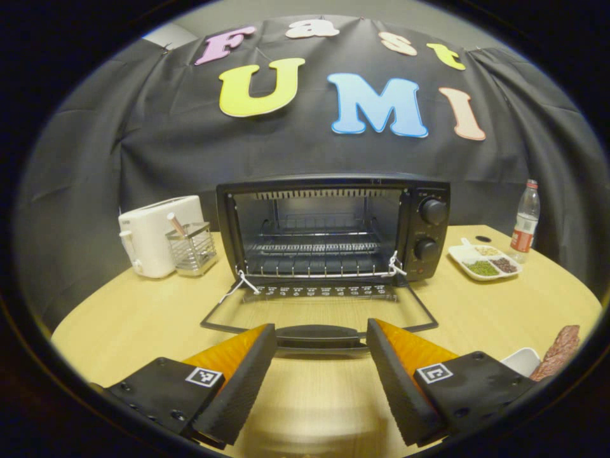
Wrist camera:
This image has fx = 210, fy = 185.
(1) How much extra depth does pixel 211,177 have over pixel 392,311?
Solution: 387 mm
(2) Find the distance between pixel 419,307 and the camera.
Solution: 255 mm
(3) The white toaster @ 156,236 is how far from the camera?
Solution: 356 mm
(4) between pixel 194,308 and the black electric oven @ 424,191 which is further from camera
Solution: Pixel 194,308
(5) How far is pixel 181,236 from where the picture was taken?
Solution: 357 mm
